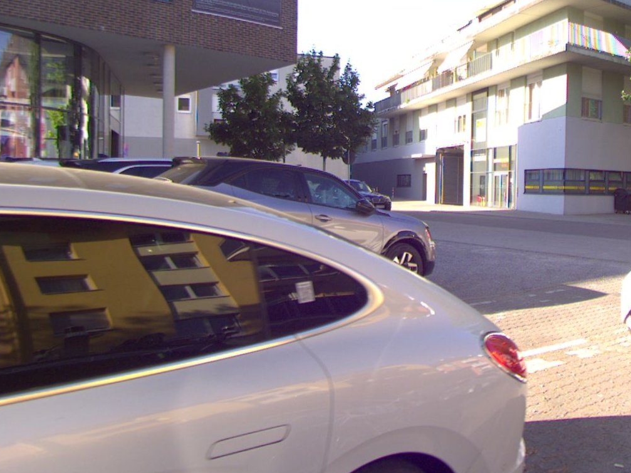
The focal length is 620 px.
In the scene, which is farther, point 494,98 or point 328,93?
point 494,98

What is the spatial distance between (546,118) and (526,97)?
9.33 feet

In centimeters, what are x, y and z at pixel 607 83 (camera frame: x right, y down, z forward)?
(1647, -829, 3285)

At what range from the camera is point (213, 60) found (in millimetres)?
23157

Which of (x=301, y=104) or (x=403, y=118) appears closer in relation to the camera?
(x=301, y=104)

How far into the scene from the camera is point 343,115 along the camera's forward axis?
26821 millimetres

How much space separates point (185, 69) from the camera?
2517 centimetres

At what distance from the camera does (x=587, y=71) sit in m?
32.1

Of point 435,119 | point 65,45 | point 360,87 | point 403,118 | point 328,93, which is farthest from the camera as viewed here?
point 403,118

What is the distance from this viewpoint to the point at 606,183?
3331 cm

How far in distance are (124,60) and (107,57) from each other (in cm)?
80

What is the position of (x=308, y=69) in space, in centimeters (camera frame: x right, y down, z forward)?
(-25, -708, 2735)

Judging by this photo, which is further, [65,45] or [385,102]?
[385,102]

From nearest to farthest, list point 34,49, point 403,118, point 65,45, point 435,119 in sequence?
point 34,49, point 65,45, point 435,119, point 403,118

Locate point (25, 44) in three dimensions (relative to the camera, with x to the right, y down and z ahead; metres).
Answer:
(-9.31, -6.05, 21.46)

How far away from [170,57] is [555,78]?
70.2 ft

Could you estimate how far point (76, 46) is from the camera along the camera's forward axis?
2161cm

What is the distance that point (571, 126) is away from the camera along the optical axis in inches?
1238

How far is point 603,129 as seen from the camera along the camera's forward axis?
108 feet

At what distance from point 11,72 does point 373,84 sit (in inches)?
1532

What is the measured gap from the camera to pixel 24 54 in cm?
2216

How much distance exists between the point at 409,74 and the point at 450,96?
5473mm

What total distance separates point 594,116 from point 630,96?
445 centimetres
